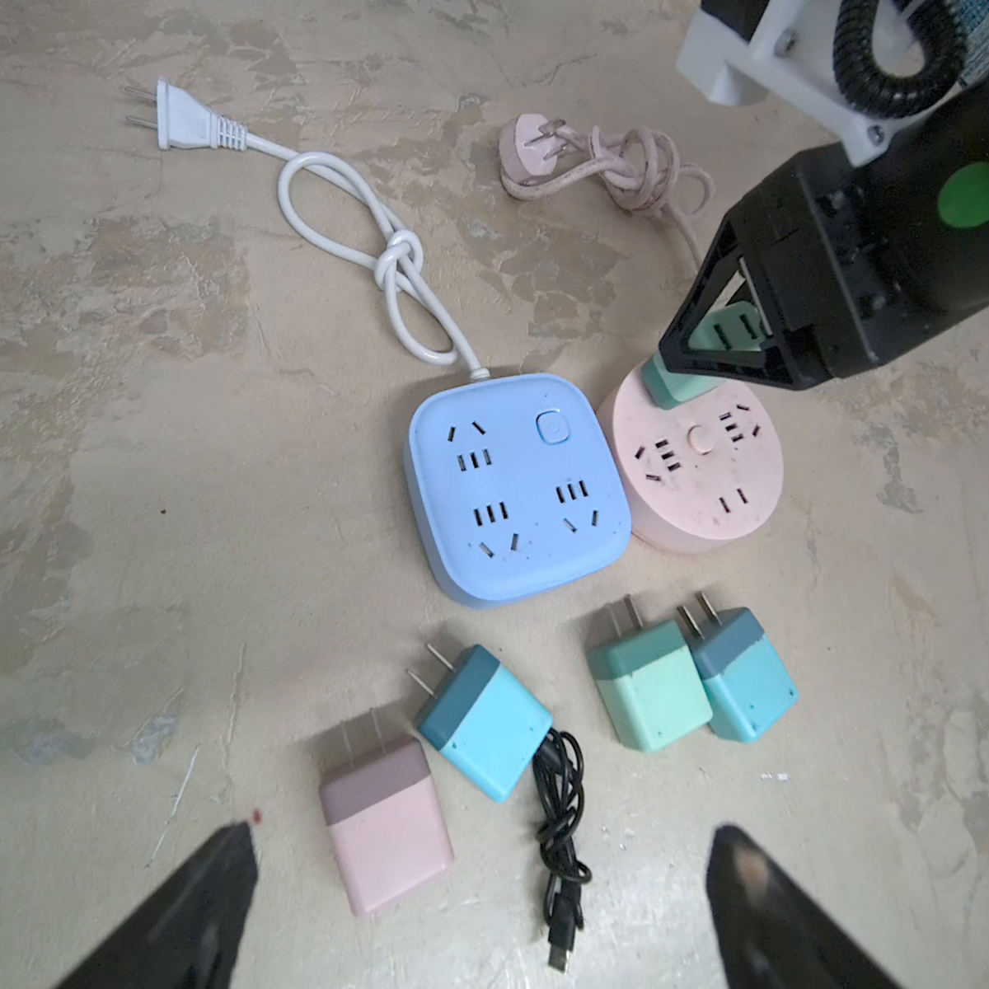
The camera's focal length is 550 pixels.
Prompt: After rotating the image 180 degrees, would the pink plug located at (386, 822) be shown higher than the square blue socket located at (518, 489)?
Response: Yes

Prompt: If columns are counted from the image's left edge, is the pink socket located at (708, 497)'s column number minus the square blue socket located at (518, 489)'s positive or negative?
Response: Positive

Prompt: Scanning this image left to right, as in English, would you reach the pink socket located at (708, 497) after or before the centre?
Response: After

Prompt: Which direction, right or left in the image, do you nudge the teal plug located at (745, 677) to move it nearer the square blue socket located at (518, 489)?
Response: Left

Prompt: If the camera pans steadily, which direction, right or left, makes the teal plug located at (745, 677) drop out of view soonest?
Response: Left

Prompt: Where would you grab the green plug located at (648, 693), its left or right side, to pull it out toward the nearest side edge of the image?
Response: Right

